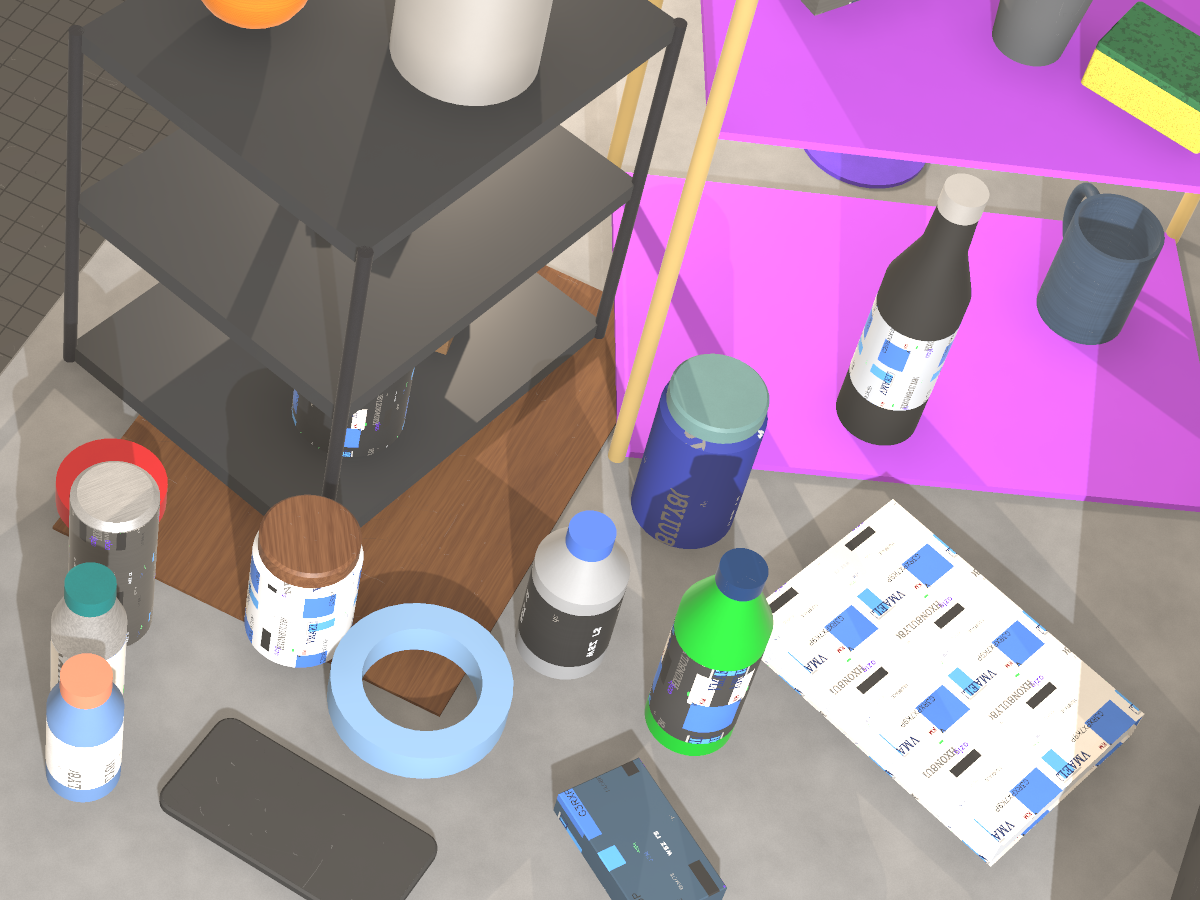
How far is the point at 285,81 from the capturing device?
1547mm

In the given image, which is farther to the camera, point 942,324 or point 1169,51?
point 942,324

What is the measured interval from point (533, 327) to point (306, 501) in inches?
11.67

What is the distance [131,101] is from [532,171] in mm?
1366

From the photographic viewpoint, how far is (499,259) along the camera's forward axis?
1.685m

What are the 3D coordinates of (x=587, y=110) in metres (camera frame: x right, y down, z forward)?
(-0.010, -0.261, 2.014)

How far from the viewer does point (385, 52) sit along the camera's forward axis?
1.576 m

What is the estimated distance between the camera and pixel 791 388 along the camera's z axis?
1867 mm

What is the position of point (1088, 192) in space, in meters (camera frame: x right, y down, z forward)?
(0.360, -0.190, 1.930)

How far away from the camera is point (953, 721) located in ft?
5.533

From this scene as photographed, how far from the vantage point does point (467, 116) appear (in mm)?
1555

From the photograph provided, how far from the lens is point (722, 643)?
1.576m

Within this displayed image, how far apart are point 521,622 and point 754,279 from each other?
0.379 m

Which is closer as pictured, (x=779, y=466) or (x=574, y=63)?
(x=574, y=63)

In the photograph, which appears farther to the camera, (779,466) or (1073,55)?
(779,466)

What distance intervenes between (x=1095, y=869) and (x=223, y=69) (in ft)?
2.428

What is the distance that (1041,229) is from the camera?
2.010 meters
